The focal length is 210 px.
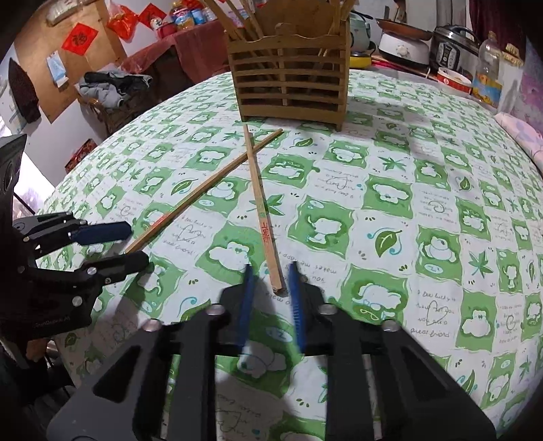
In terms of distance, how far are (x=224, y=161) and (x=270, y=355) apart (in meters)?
0.179

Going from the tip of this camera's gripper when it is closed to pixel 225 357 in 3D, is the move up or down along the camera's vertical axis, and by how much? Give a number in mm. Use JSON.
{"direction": "down", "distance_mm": 41}

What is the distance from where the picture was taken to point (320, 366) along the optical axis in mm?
86

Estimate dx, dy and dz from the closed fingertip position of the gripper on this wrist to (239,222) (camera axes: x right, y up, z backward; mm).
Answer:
(-26, 33, -25)

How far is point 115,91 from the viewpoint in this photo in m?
1.088

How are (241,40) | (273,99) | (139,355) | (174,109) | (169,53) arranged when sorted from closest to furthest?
(139,355), (241,40), (273,99), (174,109), (169,53)

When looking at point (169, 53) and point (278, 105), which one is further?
point (169, 53)

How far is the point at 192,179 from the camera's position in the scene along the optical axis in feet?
0.638

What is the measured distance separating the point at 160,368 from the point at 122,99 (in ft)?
5.928

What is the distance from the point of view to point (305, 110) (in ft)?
0.738

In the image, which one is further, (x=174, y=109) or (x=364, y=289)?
(x=174, y=109)

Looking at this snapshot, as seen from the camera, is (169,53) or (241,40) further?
(169,53)

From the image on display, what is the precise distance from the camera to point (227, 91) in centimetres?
38.2

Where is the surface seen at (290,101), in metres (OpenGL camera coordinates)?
(0.022, 0.140, -0.226)

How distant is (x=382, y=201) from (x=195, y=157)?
0.196m

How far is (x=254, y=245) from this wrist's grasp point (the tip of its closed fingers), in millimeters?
25

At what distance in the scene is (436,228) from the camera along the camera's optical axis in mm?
125

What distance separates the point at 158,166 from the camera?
221mm

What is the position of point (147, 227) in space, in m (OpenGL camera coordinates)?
(-0.110, -0.009, -0.162)

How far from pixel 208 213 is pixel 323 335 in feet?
0.420

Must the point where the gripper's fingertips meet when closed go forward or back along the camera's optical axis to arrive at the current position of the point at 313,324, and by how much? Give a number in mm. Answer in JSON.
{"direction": "back", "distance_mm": 56}

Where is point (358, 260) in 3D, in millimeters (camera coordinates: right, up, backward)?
(55, -27, -123)

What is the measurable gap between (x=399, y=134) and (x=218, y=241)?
0.240 meters

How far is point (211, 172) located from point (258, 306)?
13.8cm

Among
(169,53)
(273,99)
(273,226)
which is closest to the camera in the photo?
(273,226)

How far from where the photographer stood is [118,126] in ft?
4.634

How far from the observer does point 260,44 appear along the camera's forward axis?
175mm
